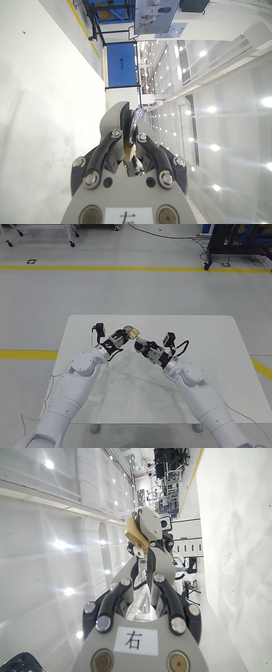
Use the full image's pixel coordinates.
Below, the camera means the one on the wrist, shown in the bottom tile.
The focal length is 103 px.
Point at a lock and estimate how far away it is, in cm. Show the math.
Position in the image: (134, 533)
Edges: (126, 521), (146, 552)
Size in pixels = sqrt((146 - 126)^2 + (552 - 521)^2) = 37 px
Physical size: about 4.8 cm
Distance = focal length * physical size / size in pixels = 103 * 4.8 / 37 = 13.4 cm
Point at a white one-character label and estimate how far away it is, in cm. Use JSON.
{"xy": [136, 641], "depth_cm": 4.9}
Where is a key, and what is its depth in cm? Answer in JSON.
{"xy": [139, 553], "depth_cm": 13.6}
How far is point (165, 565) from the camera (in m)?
0.10
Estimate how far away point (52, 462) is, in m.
2.49
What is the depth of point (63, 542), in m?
2.85
